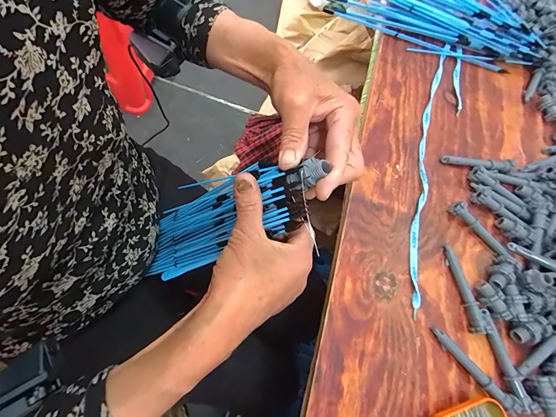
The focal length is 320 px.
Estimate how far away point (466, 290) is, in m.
0.35
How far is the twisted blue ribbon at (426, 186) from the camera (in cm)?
41.8
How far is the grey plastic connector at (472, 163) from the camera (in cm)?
42.2
